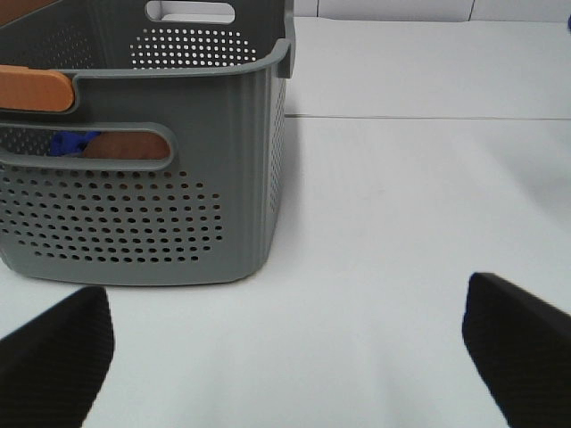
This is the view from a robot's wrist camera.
### How far away does point <375, 400> sit from the point where this was shot? No need to be exact.
It's 29 centimeters away.

### Estimate the true distance between point <197, 237> and point <375, 400>. No need to be exact.
Best guess: 16 centimeters.

### For this image, determine the depth of point <147, 361>. No need to be exact.
It's 31 centimeters away.

